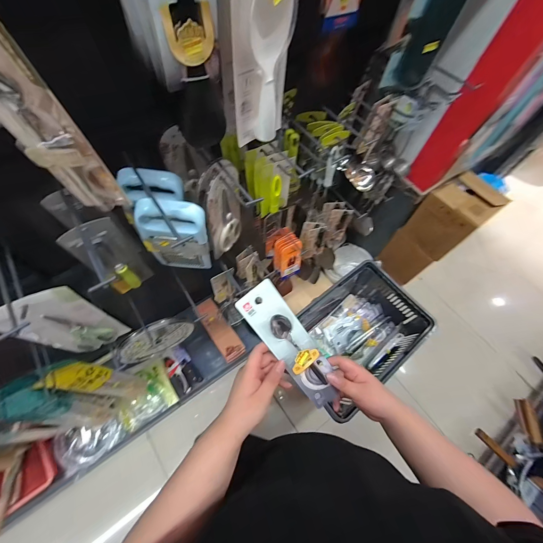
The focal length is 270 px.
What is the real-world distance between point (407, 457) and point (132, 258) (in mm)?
665

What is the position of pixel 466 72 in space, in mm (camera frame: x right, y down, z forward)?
(557, -569, 758)

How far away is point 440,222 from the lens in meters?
1.085

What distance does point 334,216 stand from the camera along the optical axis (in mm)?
960

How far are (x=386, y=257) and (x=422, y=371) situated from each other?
913mm

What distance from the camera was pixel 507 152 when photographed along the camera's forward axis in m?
1.307

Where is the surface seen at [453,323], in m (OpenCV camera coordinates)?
(1.171, 0.336, 1.710)

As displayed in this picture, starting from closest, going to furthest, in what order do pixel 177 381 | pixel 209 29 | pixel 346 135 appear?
pixel 209 29
pixel 346 135
pixel 177 381

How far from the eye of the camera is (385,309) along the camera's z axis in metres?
1.040

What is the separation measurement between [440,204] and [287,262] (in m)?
0.660

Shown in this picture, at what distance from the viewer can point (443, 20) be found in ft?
1.520

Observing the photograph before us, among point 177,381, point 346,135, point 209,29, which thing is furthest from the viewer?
point 177,381

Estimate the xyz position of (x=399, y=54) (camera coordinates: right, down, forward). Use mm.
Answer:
(255, -432, 529)

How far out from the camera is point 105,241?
52.2 centimetres

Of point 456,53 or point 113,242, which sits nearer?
point 113,242

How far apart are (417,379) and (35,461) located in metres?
2.061

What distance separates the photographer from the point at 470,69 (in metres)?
0.746

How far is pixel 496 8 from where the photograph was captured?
0.647 meters

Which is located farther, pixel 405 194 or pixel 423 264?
pixel 423 264

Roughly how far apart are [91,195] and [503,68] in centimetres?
103.3

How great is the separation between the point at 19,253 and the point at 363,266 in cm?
102.1

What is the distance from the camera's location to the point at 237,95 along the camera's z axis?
0.395m

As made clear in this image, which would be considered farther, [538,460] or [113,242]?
[538,460]
